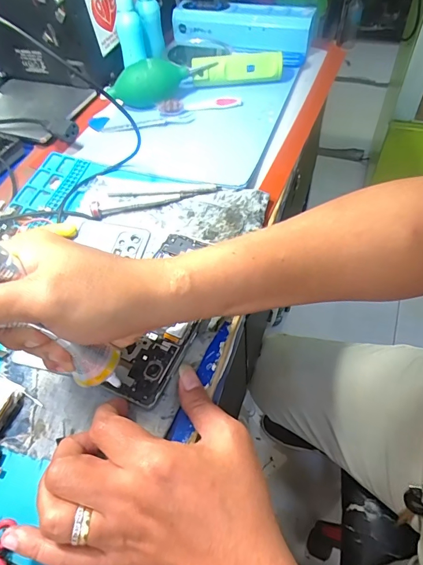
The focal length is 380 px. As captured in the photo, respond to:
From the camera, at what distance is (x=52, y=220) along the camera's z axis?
1.316ft

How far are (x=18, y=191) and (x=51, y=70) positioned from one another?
9.13 inches

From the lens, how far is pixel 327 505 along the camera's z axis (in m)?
0.918

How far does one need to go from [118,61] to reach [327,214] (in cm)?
43.3

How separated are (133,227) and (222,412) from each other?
0.209m

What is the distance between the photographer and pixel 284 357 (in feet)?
1.777

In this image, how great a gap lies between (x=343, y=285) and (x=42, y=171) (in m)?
0.359

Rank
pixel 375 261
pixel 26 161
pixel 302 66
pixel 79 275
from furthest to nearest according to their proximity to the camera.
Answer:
pixel 302 66, pixel 26 161, pixel 375 261, pixel 79 275

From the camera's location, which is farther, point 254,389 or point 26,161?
point 254,389

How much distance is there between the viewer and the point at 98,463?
226 mm

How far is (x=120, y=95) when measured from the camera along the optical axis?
1.566 ft

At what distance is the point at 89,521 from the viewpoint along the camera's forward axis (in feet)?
0.707

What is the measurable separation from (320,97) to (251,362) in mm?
433

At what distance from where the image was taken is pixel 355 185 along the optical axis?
5.320 ft

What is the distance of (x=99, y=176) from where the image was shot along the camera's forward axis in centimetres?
42.8

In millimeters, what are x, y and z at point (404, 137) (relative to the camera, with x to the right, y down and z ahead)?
(533, -399, 1045)

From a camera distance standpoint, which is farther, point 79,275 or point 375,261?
point 375,261

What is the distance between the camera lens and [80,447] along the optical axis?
238 millimetres

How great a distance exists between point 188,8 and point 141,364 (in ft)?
1.840

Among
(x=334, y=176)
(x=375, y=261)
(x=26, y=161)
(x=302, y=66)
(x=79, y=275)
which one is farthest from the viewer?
(x=334, y=176)

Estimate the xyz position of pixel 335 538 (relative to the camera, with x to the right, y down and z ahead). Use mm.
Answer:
(262, 539, 800)

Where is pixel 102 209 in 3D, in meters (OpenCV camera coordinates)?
(-0.115, -0.077, 0.399)

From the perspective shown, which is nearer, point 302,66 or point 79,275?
point 79,275
